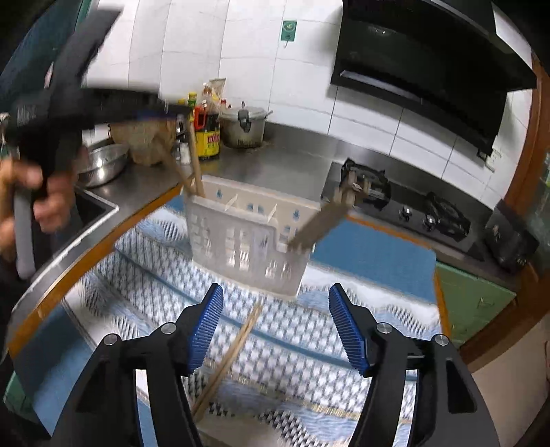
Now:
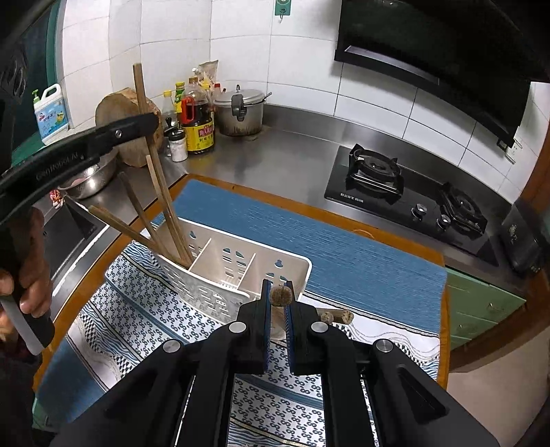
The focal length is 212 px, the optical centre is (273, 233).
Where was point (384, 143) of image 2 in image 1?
[372, 159]
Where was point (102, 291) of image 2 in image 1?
[110, 259]
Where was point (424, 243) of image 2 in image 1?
[412, 238]
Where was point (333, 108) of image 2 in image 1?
[328, 127]
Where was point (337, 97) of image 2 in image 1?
[331, 117]
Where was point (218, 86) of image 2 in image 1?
[224, 102]
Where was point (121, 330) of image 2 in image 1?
[127, 294]
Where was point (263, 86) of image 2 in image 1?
[265, 105]
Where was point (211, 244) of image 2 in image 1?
[237, 200]
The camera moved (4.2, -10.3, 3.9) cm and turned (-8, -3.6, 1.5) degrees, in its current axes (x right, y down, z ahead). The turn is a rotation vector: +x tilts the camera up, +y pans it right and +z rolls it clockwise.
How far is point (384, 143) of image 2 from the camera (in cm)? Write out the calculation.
Match in image 1: (372, 159)
Lens distortion: too large to triangulate
Estimated depth ≈ 77.9 cm
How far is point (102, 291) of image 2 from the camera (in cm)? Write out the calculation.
Match in image 1: (110, 259)
Lens distortion: too large to triangulate
Estimated depth ≈ 30.9 cm
